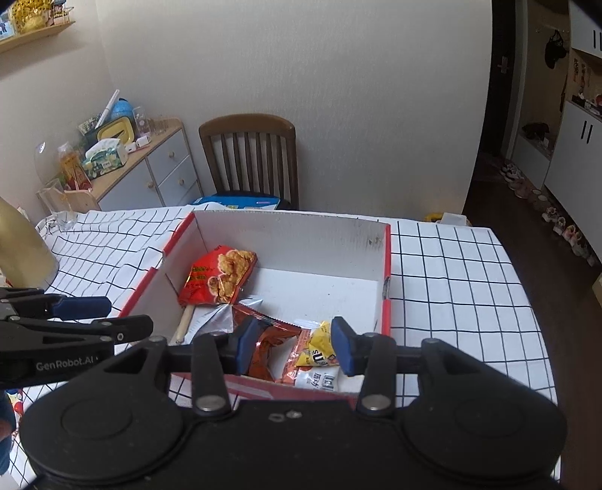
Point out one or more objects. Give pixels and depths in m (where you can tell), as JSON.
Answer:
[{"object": "silver packet", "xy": [215, 317], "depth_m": 0.339}, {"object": "drinking glass", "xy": [60, 207]}, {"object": "red-orange chip bag", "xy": [218, 279], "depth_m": 0.360}, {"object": "blue pack", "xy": [237, 202]}, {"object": "small yellow packet", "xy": [320, 345], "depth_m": 0.276}, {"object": "wooden stick", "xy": [184, 324]}]

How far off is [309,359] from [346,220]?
0.574 ft

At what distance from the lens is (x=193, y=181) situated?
4.055 ft

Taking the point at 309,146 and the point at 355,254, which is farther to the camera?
the point at 309,146

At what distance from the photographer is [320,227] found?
36.5cm

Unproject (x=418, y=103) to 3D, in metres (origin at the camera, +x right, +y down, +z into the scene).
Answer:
(0.477, -0.591, 0.893)

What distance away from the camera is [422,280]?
0.400 meters

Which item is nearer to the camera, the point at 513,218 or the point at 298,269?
the point at 298,269

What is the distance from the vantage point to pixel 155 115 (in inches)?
41.70

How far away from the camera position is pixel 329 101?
0.957 m

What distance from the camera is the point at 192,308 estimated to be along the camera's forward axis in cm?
39.2

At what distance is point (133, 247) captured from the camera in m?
0.521

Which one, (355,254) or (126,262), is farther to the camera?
(126,262)

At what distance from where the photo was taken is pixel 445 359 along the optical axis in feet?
0.252

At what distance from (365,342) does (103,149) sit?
104.7 cm

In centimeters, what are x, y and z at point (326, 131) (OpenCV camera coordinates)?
(12.5, -50.6, 105.2)

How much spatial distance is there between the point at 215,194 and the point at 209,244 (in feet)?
2.995

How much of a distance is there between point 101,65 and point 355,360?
147.2cm
